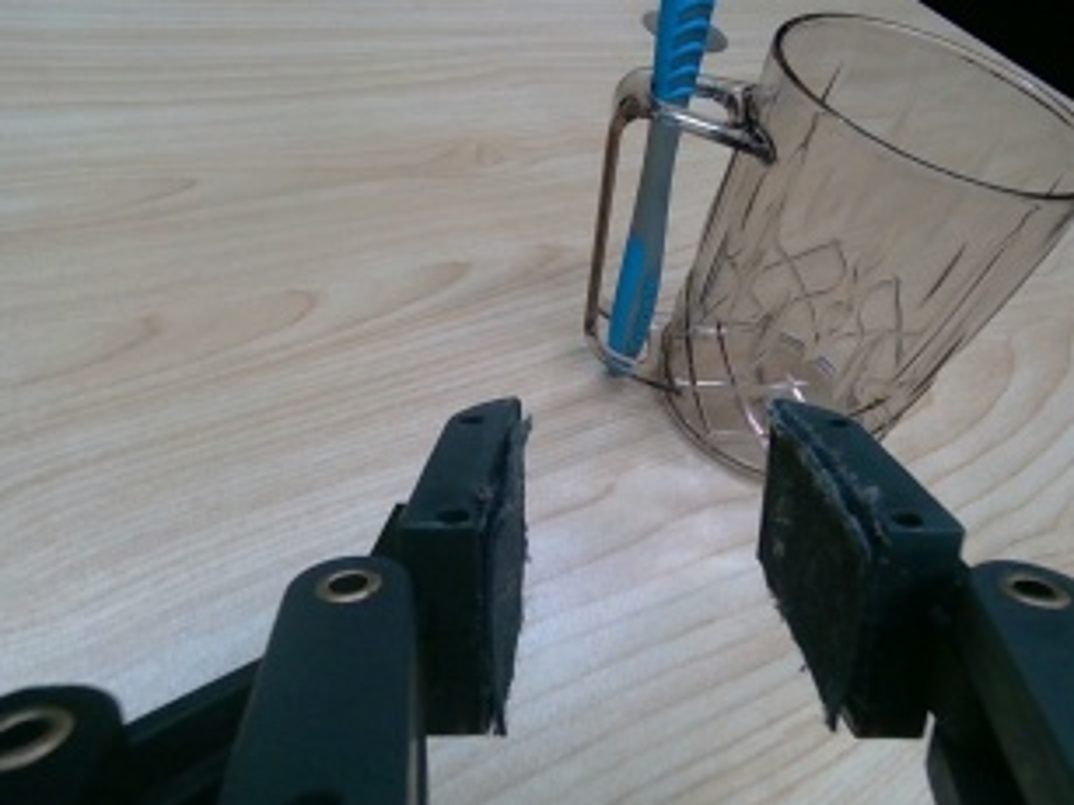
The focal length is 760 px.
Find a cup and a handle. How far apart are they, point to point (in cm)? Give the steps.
Cup: pixel (914, 166), depth ~ 14.1 cm
Handle: pixel (736, 131), depth ~ 16.6 cm
Offset in the image plane ~ 3.2 cm
Depth offset = 16.6 - 14.1 = 2.5 cm
Total distance = sqrt(offset in the image plane**2 + depth offset**2) = sqrt(3.2**2 + 2.5**2) = 4.1 cm
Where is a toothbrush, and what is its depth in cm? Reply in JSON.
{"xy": [662, 134], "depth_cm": 17.2}
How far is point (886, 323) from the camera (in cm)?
17.0
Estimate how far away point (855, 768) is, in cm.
16.8
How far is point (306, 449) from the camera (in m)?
0.190
